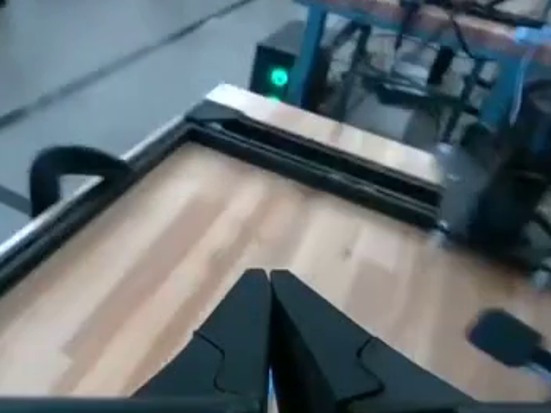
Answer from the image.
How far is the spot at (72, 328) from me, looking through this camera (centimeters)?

36.8 cm

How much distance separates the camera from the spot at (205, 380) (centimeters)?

6.1 cm

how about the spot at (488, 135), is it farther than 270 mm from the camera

yes

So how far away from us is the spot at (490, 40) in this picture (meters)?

1.276 m

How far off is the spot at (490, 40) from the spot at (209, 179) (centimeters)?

99.4 cm

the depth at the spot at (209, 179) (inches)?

22.0 in

